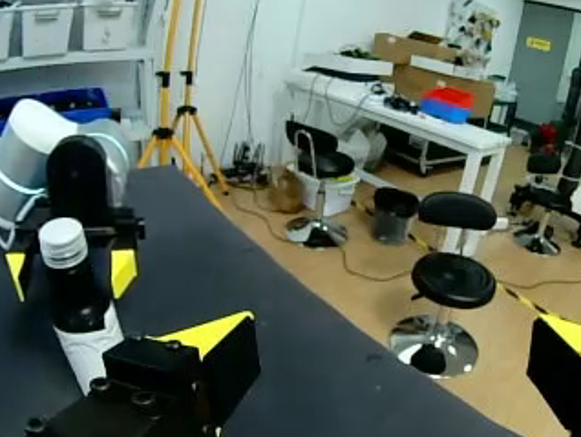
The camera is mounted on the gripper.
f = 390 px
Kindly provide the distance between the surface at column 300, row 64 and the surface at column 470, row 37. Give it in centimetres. 216.5 centimetres
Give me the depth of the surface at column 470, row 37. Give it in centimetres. 349.3 centimetres
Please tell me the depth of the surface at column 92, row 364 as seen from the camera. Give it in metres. 0.285 metres
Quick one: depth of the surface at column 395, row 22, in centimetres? 291.8 centimetres
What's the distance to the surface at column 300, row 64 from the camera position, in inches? 105.9 inches
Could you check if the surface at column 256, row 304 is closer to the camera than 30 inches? yes
